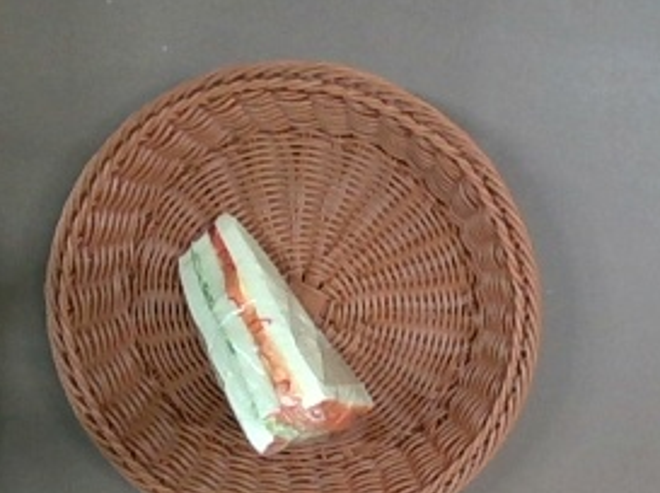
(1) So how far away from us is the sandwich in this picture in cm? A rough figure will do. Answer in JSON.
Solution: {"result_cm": 51}
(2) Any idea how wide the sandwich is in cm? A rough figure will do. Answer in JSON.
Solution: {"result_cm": 6}
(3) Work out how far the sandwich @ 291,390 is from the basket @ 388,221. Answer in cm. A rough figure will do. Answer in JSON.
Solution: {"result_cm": 14}
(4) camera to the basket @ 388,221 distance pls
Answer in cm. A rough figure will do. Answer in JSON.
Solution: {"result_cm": 60}
